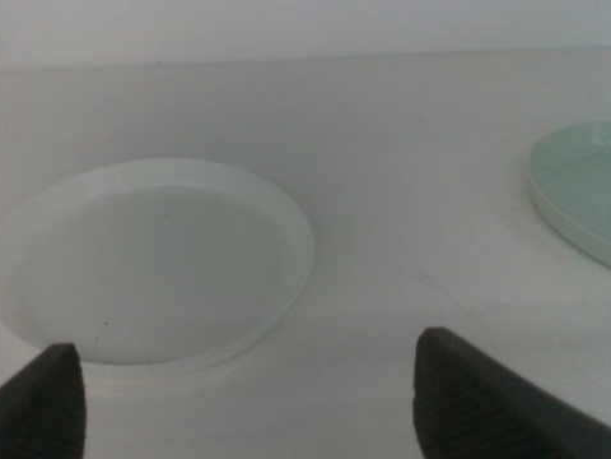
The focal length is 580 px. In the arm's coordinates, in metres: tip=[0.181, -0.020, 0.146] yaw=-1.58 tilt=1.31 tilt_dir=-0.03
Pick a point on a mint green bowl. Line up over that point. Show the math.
Mint green bowl: at (587, 157)
Where the gripper would land: below the image
Offset right in the image: about 0.268 m
Offset up in the image: about 0.305 m
Image right, in the arm's axes = (cos(yaw), sin(yaw)) = (cos(-1.58), sin(-1.58)) = (-0.009, -1.000)
Image up, in the arm's axes = (-sin(yaw), cos(yaw)) = (1.000, -0.009)
Move = offset right * image right + offset up * image up = 0.268 * (-0.009, -1.000) + 0.305 * (1.000, -0.009) = (0.303, -0.271) m
Target = tip + move = (0.181, -0.020) + (0.303, -0.271) = (0.484, -0.291) m
Length of the move = sqrt(0.303^2 + (-0.271)^2) = 0.407 m
Lined up to begin with (within 0.02 m)? 0.407 >= 0.02, so no
